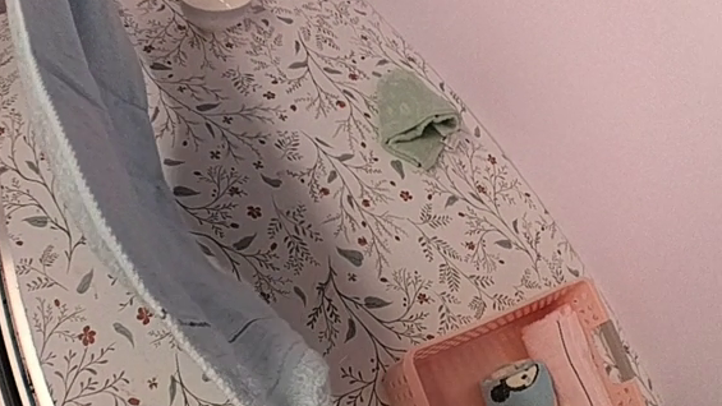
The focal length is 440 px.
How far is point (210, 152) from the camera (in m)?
0.516
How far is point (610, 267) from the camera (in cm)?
54.5
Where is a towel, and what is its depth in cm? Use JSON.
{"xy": [417, 119], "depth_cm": 56.9}
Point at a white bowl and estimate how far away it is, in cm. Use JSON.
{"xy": [212, 14], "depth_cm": 57.2}
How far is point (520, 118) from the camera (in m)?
0.607
